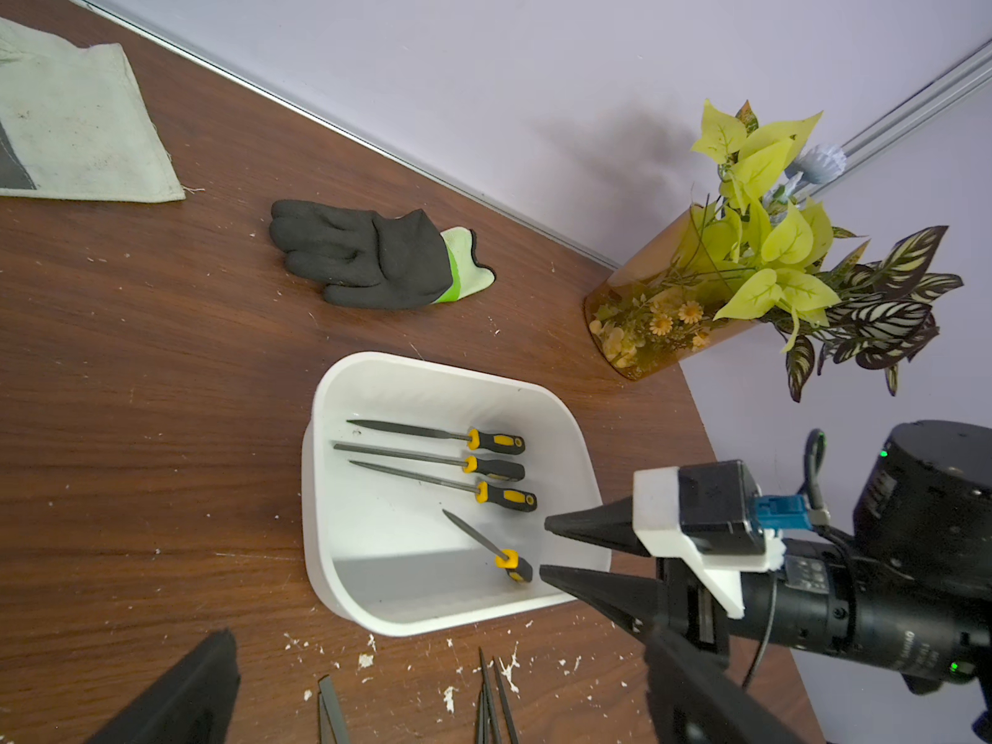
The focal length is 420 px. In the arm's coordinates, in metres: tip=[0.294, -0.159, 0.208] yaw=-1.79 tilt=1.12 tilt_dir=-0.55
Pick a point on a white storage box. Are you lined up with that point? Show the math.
White storage box: pixel (400, 571)
Where the gripper would land, going straight down: (242, 661)
Error right in the picture ≈ 0.095 m
Error up in the picture ≈ 0.053 m
Picture right, in the arm's axes = (cos(yaw), sin(yaw)) = (cos(-1.79), sin(-1.79)) = (-0.217, -0.976)
Picture up, in the arm's axes = (-sin(yaw), cos(yaw)) = (0.976, -0.217)
Move = error right * picture right + error up * picture up = 0.095 * (-0.217, -0.976) + 0.053 * (0.976, -0.217) = (0.031, -0.104) m
Goal = tip + move = (0.294, -0.159) + (0.031, -0.104) = (0.325, -0.263) m
Length of the move = sqrt(0.031^2 + (-0.104)^2) = 0.109 m
Lined up (within 0.02 m)? 0.109 >= 0.02, so no
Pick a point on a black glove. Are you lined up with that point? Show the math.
Black glove: pixel (387, 265)
Where the gripper would land, going straight down: (242, 661)
Error right in the picture ≈ 0.053 m
Error up in the picture ≈ 0.297 m
Picture right, in the arm's axes = (cos(yaw), sin(yaw)) = (cos(-1.79), sin(-1.79)) = (-0.217, -0.976)
Picture up, in the arm's axes = (-sin(yaw), cos(yaw)) = (0.976, -0.217)
Move = error right * picture right + error up * picture up = 0.053 * (-0.217, -0.976) + 0.297 * (0.976, -0.217) = (0.278, -0.116) m
Goal = tip + move = (0.294, -0.159) + (0.278, -0.116) = (0.572, -0.275) m
Length of the move = sqrt(0.278^2 + (-0.116)^2) = 0.301 m
Lined up (within 0.02 m)? 0.301 >= 0.02, so no
